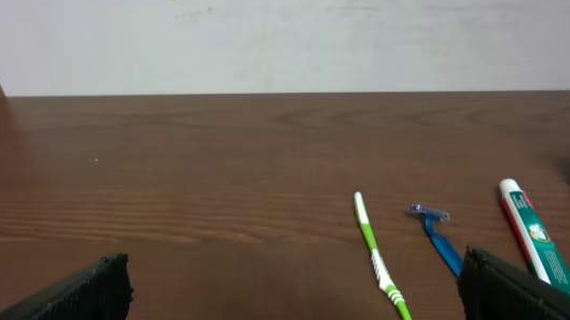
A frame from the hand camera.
gripper translation to the green label - 21.3 cm right, 13.6 cm down and 12.1 cm forward
the green-and-white toothbrush sideways correction - 7.8 cm right
forward gap from the jaw tips along the gripper's pointing direction to the teal Colgate toothpaste tube - 14.4 cm
sideways alignment to the teal Colgate toothpaste tube - 21.0 cm right
EE vertical move in image to aim at the green-and-white toothbrush - Down
TCP to the green-and-white toothbrush along tool axis - 12.8 cm
